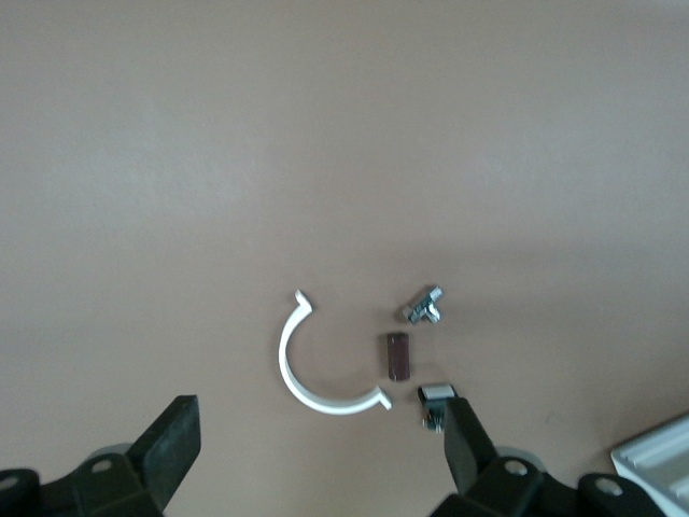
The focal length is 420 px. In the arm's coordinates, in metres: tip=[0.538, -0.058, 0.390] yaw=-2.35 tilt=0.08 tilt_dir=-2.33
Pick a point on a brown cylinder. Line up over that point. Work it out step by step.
Brown cylinder: at (398, 339)
Spot straight below the gripper: (317, 284)
Offset right in the image ≈ 0.105 m
Offset up in the image ≈ -0.073 m
Image right, in the arm's axes = (cos(yaw), sin(yaw)) = (cos(-2.35), sin(-2.35)) = (-0.703, -0.711)
Image up, in the arm's axes = (-sin(yaw), cos(yaw)) = (0.711, -0.703)
Move = offset right · image right + offset up · image up = 0.105 · (-0.703, -0.711) + (-0.073) · (0.711, -0.703) = (-0.126, -0.023) m
New position = tip + move = (0.538, -0.058) + (-0.126, -0.023) = (0.412, -0.081) m
Length of the move = √((-0.126)² + (-0.023)²) = 0.128 m
Lined up to begin with (within 0.02 m)? 0.128 ≥ 0.02, so no
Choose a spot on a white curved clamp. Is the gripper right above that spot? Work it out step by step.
White curved clamp: at (328, 406)
Spot straight below the gripper: (317, 284)
Offset right in the image ≈ 0.012 m
Offset up in the image ≈ -0.164 m
Image right, in the arm's axes = (cos(yaw), sin(yaw)) = (cos(-2.35), sin(-2.35)) = (-0.703, -0.711)
Image up, in the arm's axes = (-sin(yaw), cos(yaw)) = (0.711, -0.703)
Move = offset right · image right + offset up · image up = 0.012 · (-0.703, -0.711) + (-0.164) · (0.711, -0.703) = (-0.125, 0.107) m
New position = tip + move = (0.538, -0.058) + (-0.125, 0.107) = (0.413, 0.049) m
Length of the move = √((-0.125)² + 0.107²) = 0.165 m
Lined up (within 0.02 m)? 0.165 ≥ 0.02, so no
